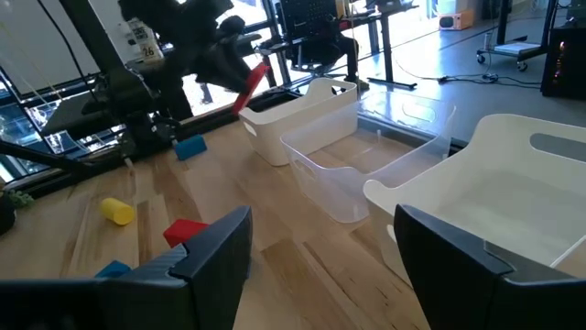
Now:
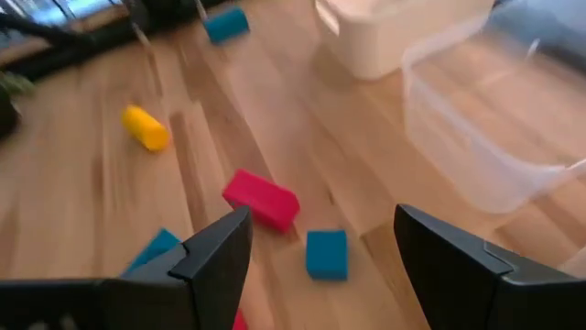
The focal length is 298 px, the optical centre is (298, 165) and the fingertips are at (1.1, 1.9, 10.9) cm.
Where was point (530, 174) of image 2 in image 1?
[345, 180]
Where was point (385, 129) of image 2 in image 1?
[288, 190]
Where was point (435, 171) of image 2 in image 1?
[317, 208]
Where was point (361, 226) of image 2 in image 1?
[262, 245]
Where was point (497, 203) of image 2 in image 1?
[348, 214]
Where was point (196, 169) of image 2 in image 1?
[150, 233]
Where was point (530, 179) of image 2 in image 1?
[348, 184]
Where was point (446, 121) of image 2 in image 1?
[303, 162]
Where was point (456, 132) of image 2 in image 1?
[307, 167]
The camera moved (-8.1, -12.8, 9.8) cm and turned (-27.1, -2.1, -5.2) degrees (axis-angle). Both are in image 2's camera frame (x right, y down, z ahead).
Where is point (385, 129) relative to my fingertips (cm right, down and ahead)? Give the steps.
Match in image 1: (288, 190)
Lens distortion: small
Corrected for the turn = (288, 190) rotated by (27.1, 2.1, 5.2) degrees = (303, 42)
Shift in y = 42 - 129 = -87 px
Pixels from centre = 42 - 165 = -123 px
Depth = (focal length · move down - pixels from centre · move ahead) / shift = (298 · (-12.8) - (-123) · 9.8) / (-87) = (-3814.4 - (-1205.4)) / (-87) = -2609 / (-87) = 30.0 cm
Right of the camera = (x - centre x) · depth / focal length = (385 - 298) · 30.0 / 298 = 8.8 cm
Down from the camera = (y - centre y) · depth / focal length = (129 - 165) · 30.0 / 298 = -3.6 cm
Offset = (right, down, depth) - fingertips = (8.8, -3.6, 30.0) - (1.1, 1.9, 10.9) = (7.7, -5.5, 19.1) cm
Between the fingers? no
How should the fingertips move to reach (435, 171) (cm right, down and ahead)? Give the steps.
Match in image 1: (317, 208)
Lens distortion: small
Corrected for the turn = (317, 208) rotated by (27.1, 2.1, 5.2) degrees = (332, 65)
Shift in y = 65 - 171 = -106 px
Pixels from centre = 65 - 165 = -100 px
Depth = (focal length · move down - pixels from centre · move ahead) / shift = (298 · (-12.8) - (-100) · 9.8) / (-106) = (-3814.4 - (-980)) / (-106) = -2834.4 / (-106) = 26.7 cm
Right of the camera = (x - centre x) · depth / focal length = (435 - 298) · 26.7 / 298 = 12.3 cm
Down from the camera = (y - centre y) · depth / focal length = (171 - 165) · 26.7 / 298 = 0.5 cm
Offset = (right, down, depth) - fingertips = (12.3, 0.5, 26.7) - (1.1, 1.9, 10.9) = (11.2, -1.4, 15.8) cm
Between the fingers? no
